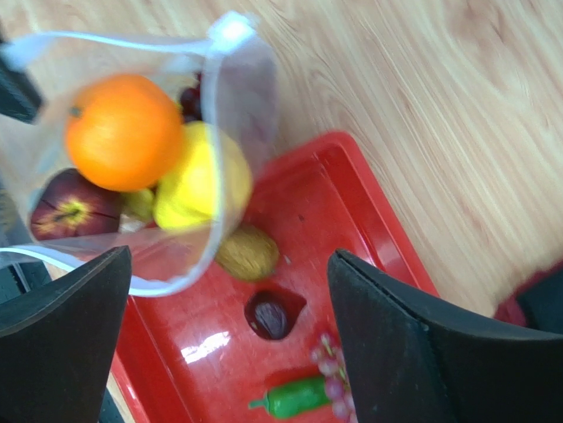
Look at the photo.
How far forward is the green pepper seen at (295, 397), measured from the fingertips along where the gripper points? 14 millimeters
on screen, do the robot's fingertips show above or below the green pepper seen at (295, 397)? Above
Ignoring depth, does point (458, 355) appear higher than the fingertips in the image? No
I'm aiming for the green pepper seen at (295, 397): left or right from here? Right
